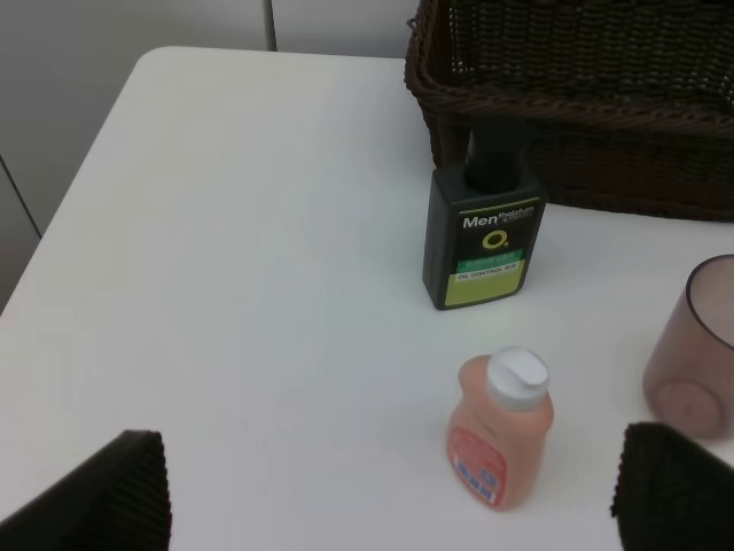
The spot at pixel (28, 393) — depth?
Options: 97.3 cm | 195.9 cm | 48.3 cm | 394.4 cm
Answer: 48.3 cm
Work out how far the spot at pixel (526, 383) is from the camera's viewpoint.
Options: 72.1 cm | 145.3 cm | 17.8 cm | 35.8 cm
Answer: 35.8 cm
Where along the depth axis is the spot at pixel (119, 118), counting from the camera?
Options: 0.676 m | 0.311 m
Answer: 0.676 m
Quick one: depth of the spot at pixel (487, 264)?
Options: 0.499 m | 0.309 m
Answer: 0.499 m
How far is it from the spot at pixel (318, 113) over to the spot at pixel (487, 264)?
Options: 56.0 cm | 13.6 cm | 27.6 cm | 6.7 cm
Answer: 27.6 cm
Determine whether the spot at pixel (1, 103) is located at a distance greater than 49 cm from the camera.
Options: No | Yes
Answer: Yes
